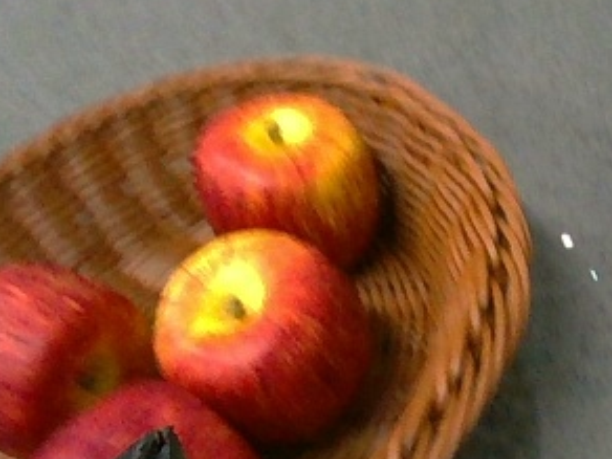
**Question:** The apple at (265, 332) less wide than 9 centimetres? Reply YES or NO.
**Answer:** YES

